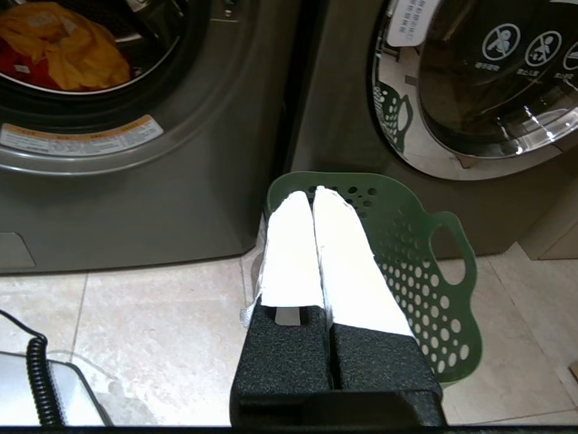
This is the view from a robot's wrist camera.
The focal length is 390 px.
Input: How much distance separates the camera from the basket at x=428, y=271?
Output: The basket at x=428, y=271 sits about 65.4 cm away.
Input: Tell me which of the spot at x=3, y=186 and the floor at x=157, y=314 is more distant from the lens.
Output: the floor at x=157, y=314
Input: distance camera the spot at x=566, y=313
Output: Looks like 100.1 cm.
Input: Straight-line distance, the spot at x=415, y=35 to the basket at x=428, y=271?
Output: Around 36.1 cm.
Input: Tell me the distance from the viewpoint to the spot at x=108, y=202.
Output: Around 69.2 cm.
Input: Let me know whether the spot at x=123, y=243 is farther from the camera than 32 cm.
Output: yes
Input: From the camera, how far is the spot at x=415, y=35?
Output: 54.4 cm, roughly.
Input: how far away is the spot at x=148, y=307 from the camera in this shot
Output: It's about 80.3 cm away.
